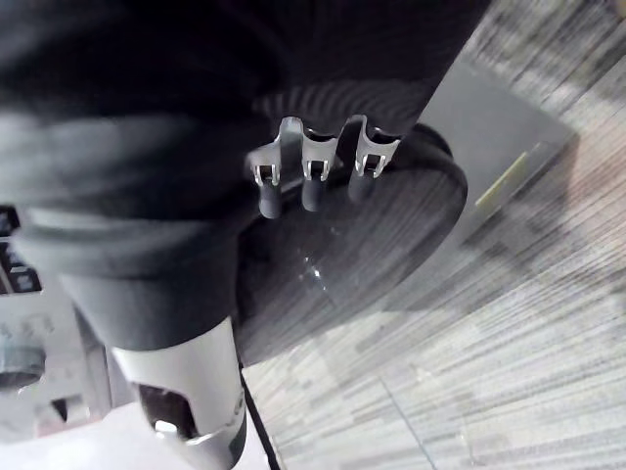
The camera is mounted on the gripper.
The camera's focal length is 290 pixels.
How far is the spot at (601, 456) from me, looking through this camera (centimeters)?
45.8 centimeters

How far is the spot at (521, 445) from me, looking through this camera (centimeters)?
55.4 centimeters

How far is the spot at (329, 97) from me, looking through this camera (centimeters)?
5.9 centimeters

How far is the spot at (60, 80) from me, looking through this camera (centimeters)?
3.4 centimeters

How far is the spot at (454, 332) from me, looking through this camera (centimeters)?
63.4 centimeters

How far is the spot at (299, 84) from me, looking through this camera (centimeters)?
5.3 centimeters

